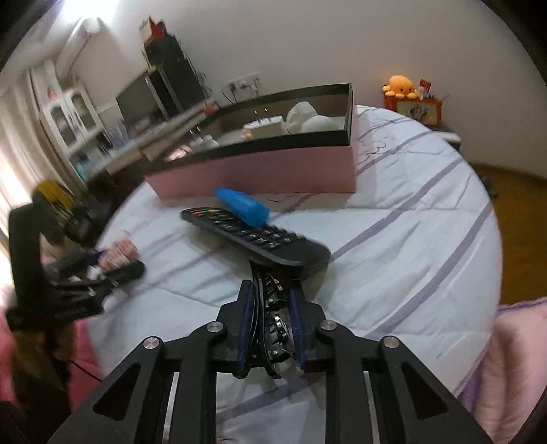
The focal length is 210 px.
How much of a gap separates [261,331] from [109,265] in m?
0.176

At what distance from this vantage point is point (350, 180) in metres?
0.165

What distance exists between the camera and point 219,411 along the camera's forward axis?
83 mm

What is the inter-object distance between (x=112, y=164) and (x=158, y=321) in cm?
161.4

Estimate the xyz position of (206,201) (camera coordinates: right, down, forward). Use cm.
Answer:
(-7.4, -3.8, 23.9)

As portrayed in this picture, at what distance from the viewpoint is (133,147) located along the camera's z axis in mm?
1033

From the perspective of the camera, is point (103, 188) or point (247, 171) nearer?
point (247, 171)

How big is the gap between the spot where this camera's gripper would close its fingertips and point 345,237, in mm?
64

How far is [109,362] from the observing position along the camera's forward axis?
0.388 feet

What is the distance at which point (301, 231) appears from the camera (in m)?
0.161

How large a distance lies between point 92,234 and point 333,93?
6.306ft

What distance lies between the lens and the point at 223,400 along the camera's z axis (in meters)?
0.087

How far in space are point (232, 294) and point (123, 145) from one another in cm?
226.2

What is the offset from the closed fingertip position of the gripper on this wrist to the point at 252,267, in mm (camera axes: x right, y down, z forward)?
(-12, -16, 2)

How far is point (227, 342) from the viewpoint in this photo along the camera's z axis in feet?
0.237

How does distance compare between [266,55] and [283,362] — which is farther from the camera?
[266,55]

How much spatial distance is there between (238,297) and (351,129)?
0.538 ft

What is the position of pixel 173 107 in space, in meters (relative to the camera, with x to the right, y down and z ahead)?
(-0.579, -0.764, 1.004)

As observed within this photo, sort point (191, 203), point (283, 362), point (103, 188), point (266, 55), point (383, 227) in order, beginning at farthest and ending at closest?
point (103, 188), point (266, 55), point (191, 203), point (383, 227), point (283, 362)

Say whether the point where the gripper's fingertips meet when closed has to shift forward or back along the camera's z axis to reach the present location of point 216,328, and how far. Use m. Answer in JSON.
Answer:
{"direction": "back", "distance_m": 0.054}

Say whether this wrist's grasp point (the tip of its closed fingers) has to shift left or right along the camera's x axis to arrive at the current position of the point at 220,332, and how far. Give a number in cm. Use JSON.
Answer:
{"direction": "left", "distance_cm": 2.0}

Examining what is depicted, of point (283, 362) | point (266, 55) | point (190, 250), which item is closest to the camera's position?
point (283, 362)

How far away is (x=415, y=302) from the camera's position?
94 millimetres

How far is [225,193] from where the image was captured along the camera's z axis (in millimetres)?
178

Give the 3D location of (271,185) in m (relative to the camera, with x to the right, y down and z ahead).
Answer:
(0.002, -0.047, 0.203)

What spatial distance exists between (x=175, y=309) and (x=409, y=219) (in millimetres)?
189
